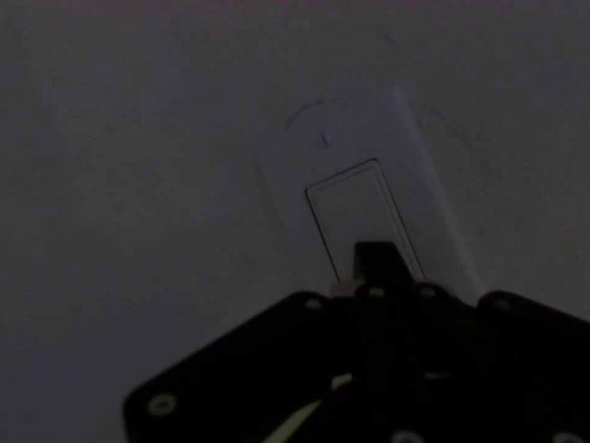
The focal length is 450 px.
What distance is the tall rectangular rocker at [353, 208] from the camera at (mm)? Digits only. 185
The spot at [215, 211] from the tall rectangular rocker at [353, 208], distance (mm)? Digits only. 63
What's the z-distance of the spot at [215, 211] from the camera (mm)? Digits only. 205
